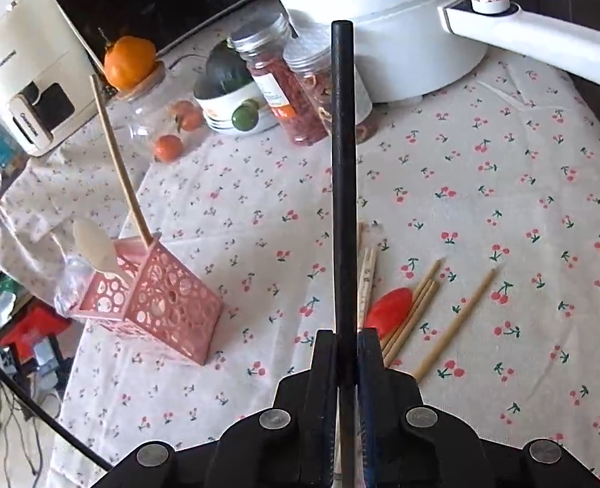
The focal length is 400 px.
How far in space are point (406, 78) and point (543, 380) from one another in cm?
31.4

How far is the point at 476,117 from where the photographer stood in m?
0.356

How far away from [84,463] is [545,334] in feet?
1.419

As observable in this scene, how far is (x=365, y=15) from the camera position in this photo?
32.4 centimetres

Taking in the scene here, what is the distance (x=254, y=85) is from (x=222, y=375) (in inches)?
12.50

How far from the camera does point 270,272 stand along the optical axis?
0.361 meters

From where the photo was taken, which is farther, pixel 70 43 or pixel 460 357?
pixel 70 43

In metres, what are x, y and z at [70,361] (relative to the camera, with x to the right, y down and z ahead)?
(-0.565, 0.281, 0.824)

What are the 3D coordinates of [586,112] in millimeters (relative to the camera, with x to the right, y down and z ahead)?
(273, -129, 298)

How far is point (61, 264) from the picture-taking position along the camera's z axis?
80.9 cm

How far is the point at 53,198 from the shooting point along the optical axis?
698 mm

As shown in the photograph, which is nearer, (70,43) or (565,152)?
(565,152)

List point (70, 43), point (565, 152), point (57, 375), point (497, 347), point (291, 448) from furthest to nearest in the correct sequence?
point (57, 375), point (70, 43), point (565, 152), point (497, 347), point (291, 448)

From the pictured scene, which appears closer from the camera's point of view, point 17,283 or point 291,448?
point 291,448

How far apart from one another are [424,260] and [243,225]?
198 millimetres

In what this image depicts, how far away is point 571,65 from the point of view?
0.749 ft

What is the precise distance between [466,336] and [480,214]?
10.4 centimetres

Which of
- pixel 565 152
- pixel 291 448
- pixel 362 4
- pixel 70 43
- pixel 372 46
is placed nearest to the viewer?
pixel 291 448

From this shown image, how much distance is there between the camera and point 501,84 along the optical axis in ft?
1.204

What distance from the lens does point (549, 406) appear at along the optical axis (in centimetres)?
19.0

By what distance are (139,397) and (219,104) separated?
341 millimetres

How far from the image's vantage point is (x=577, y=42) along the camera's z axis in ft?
0.703

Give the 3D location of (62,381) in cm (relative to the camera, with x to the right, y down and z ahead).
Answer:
(-57.0, 31.8, 78.3)
